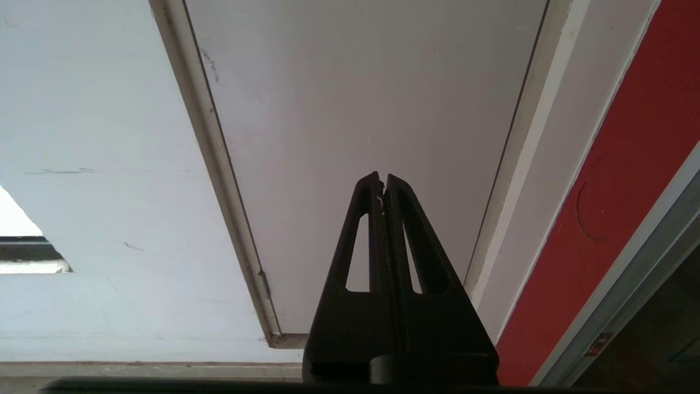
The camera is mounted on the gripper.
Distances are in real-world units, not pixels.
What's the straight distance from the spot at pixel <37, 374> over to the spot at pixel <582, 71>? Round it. About 67 in.
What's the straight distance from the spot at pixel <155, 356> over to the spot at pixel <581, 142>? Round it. About 50 in.
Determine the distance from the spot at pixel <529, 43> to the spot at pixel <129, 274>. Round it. About 37 in.
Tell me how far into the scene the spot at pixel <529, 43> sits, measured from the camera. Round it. About 20 in.
